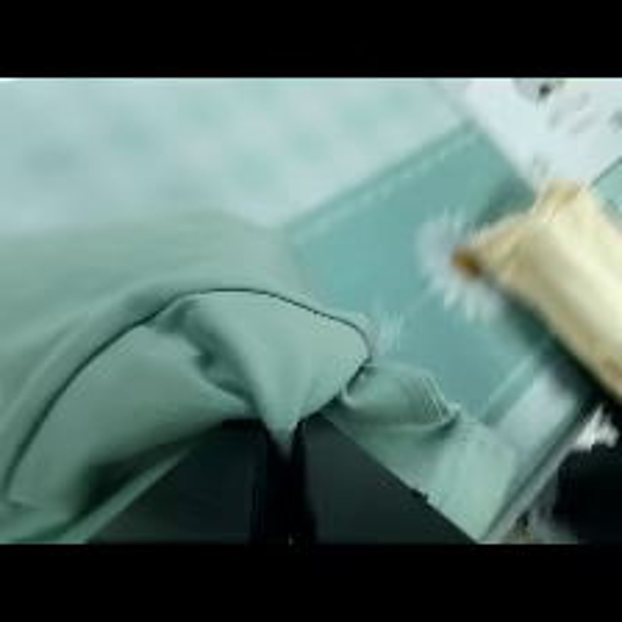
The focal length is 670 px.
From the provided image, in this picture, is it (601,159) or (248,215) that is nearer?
(248,215)

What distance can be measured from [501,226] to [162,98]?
13.69 inches

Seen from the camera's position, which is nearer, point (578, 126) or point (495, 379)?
point (495, 379)

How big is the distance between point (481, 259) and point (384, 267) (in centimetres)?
12.0

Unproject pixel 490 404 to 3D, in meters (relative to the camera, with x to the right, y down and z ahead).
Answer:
(0.177, 0.073, 0.589)

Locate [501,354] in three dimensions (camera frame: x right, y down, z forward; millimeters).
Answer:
(197, 30, 621)

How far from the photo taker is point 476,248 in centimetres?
65.3

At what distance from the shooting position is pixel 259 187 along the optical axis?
567mm

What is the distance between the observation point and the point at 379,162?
652 mm

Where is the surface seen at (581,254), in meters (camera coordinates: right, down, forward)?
(0.271, -0.063, 0.620)

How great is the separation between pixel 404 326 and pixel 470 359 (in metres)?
0.074

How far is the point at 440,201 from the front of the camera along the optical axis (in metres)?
0.670

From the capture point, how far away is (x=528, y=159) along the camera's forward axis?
2.530ft

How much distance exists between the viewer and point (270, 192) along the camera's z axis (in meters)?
0.570

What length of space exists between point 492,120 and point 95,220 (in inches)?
19.73

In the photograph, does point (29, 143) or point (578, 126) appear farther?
point (578, 126)

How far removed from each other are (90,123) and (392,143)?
310 mm

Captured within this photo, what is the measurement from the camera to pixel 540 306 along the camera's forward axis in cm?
64.4

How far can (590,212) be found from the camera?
659mm

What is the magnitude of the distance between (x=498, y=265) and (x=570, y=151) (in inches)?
10.40

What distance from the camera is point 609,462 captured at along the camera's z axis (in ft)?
1.719
